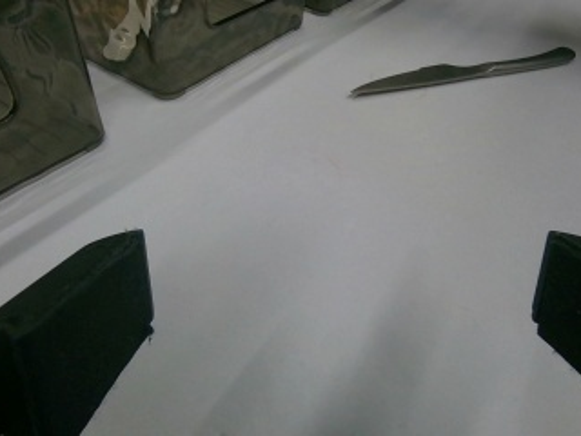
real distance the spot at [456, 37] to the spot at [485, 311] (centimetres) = 27.5
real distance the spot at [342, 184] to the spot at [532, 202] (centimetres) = 10.4
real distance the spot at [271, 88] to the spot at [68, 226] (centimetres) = 14.4
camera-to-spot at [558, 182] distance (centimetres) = 21.8
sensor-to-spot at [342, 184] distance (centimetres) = 19.9
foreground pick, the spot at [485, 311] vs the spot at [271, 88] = spot at [485, 311]
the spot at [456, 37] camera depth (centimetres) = 33.8
